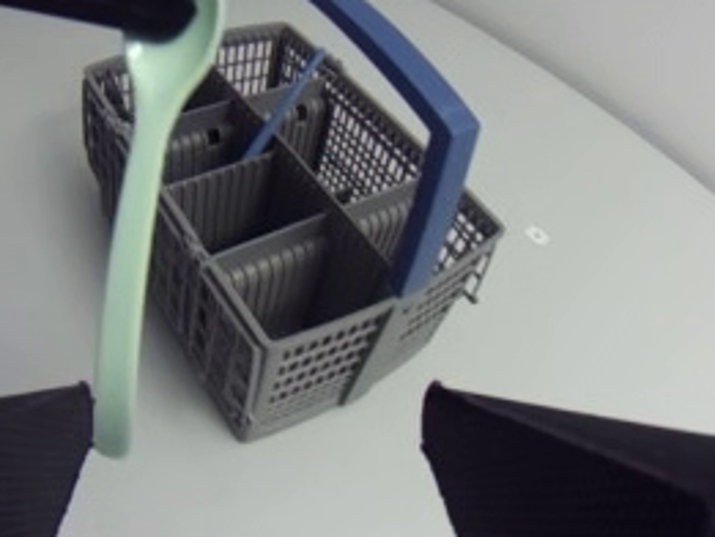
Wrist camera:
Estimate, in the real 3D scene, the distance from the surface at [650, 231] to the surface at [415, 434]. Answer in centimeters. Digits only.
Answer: 33.3
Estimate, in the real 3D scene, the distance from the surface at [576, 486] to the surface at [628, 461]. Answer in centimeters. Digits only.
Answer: 0.9
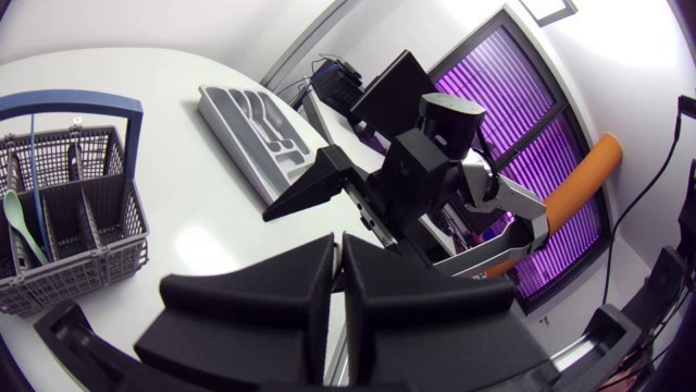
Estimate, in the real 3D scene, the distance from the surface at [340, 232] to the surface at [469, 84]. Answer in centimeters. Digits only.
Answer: 218.0
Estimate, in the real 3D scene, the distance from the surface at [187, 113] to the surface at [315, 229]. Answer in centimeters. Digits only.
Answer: 41.3
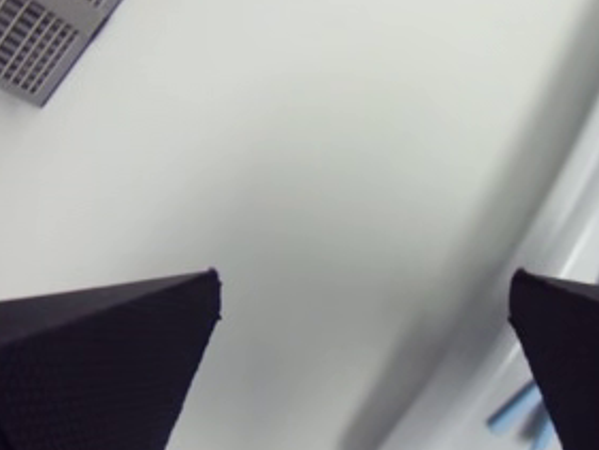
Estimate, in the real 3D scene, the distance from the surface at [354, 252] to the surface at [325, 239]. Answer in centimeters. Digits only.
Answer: 1.5
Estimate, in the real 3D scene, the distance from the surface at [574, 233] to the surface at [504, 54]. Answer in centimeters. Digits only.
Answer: 8.4
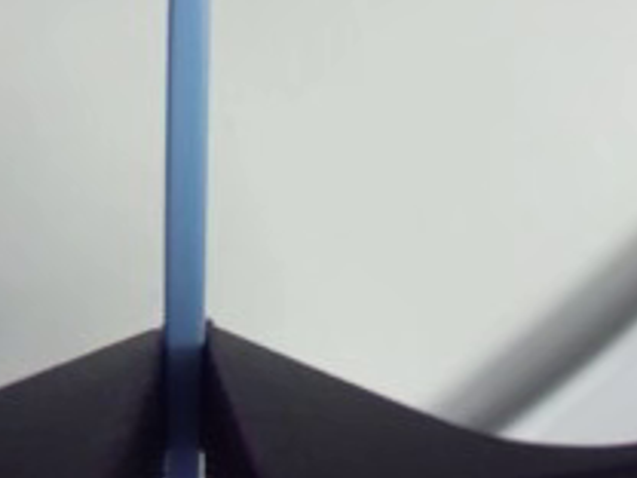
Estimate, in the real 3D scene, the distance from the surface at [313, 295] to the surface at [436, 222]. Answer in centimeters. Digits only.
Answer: 6.3
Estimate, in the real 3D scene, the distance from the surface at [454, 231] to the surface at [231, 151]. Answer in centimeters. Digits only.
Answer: 10.2
